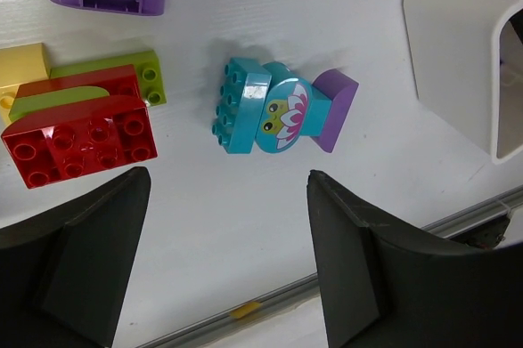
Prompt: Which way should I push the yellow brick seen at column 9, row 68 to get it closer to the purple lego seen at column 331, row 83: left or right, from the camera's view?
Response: right

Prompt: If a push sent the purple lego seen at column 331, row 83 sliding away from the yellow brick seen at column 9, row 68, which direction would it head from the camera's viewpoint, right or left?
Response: right

